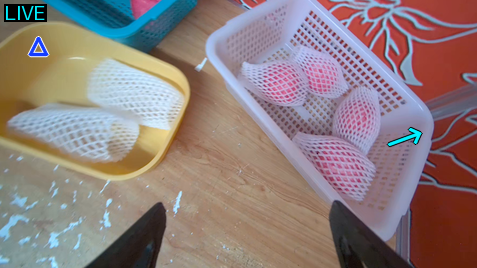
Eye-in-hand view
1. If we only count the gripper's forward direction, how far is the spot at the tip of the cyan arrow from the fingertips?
19.8 cm in the pointing direction.
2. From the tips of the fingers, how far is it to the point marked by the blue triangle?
The point marked by the blue triangle is 38.4 cm away.
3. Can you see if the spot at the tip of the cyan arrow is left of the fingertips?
Nope
